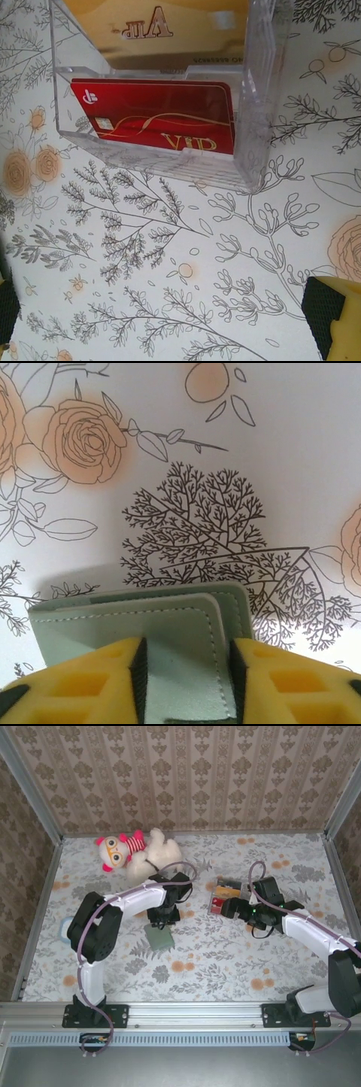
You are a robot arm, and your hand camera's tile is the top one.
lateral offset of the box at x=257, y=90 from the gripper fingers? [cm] 4.1 centimeters right.
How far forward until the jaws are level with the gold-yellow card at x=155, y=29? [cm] 7.9 centimeters.
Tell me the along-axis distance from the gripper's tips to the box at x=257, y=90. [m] 0.056 meters.
